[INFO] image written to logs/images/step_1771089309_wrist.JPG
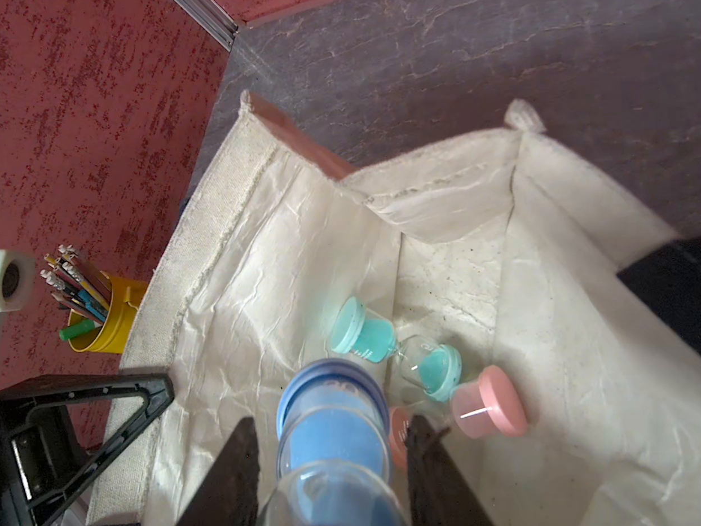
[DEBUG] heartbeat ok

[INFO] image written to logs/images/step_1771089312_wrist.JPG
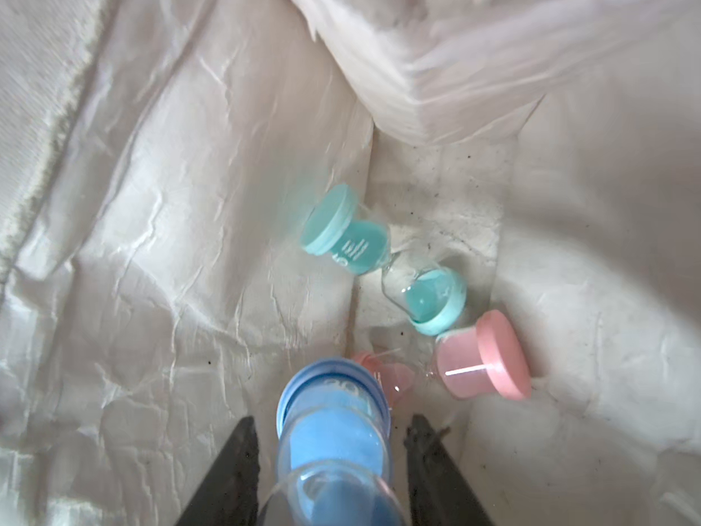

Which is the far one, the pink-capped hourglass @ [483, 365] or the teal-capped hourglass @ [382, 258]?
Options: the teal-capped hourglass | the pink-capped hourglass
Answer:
the teal-capped hourglass
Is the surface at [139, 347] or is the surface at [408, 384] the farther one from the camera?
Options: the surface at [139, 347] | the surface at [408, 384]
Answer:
the surface at [408, 384]
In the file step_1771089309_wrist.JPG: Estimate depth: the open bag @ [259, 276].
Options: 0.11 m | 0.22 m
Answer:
0.22 m
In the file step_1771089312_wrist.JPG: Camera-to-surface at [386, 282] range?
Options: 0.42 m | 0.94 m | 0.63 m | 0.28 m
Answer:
0.28 m
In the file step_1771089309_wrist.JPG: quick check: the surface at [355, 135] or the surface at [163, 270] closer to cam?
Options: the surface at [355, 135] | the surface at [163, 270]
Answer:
the surface at [163, 270]
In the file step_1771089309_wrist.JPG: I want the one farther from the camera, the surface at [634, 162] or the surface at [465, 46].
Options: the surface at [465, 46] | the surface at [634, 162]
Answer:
the surface at [465, 46]
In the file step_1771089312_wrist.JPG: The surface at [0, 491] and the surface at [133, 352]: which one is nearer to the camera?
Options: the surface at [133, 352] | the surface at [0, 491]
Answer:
the surface at [0, 491]
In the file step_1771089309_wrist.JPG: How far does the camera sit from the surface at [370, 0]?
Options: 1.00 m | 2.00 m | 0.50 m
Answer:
0.50 m
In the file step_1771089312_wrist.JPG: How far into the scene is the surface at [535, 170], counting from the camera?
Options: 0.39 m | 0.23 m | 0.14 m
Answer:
0.23 m
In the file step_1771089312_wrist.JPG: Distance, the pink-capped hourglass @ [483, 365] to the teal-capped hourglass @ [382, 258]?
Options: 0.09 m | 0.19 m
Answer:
0.09 m
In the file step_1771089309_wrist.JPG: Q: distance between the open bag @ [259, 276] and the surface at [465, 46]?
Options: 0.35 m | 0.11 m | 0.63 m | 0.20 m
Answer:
0.35 m
